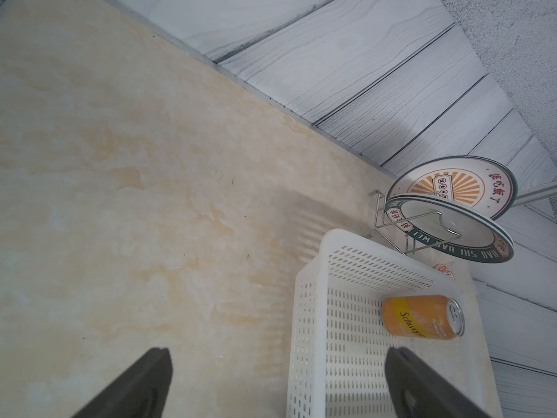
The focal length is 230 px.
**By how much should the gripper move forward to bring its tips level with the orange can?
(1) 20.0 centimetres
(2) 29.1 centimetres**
1

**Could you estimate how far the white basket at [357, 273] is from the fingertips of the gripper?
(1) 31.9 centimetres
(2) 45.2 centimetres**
1

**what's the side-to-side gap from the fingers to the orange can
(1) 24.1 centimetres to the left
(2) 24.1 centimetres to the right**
2

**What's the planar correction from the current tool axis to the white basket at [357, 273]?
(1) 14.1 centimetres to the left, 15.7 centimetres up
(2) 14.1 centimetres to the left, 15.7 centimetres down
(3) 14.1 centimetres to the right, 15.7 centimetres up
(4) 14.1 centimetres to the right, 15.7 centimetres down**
4

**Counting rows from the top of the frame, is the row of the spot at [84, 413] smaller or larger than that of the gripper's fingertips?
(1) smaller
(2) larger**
2

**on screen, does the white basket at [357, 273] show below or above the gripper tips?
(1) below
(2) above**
2

